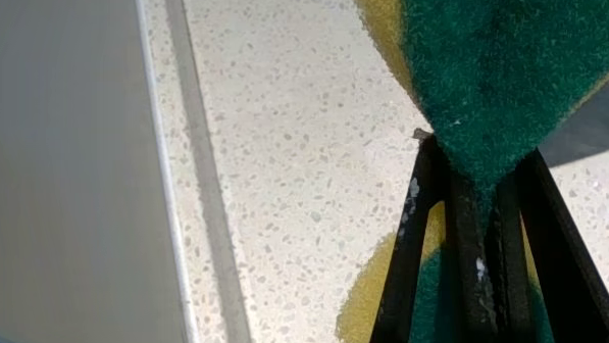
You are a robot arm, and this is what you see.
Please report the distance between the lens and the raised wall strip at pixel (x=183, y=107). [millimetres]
The estimated depth of the raised wall strip at pixel (x=183, y=107) from the camera is 343 millimetres.
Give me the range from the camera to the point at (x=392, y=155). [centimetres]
The distance between the lens and the point at (x=392, y=155) is 35.2 centimetres.
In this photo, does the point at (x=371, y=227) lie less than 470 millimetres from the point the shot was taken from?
yes
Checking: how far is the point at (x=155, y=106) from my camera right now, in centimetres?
The camera sees the point at (x=155, y=106) at a depth of 34.3 centimetres.
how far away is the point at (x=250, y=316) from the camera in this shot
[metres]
Along the camera's viewing axis, the point at (x=250, y=316) is 0.328 metres out.
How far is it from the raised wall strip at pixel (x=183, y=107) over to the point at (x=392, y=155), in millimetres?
The distance of the raised wall strip at pixel (x=183, y=107) from the point at (x=392, y=155) is about 109 millimetres.
